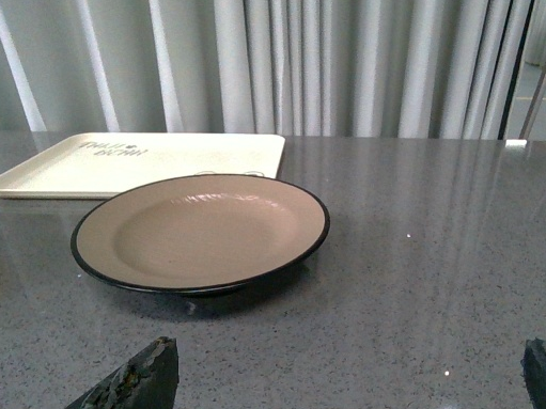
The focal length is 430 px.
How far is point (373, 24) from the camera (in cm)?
70.6
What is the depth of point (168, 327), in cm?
33.0
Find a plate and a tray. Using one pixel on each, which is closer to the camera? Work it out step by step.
Plate: pixel (201, 234), depth ≈ 41.8 cm
Tray: pixel (91, 164), depth ≈ 64.5 cm
Depths: 41.8 < 64.5
Closer to the camera: plate
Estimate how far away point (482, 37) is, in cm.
71.1
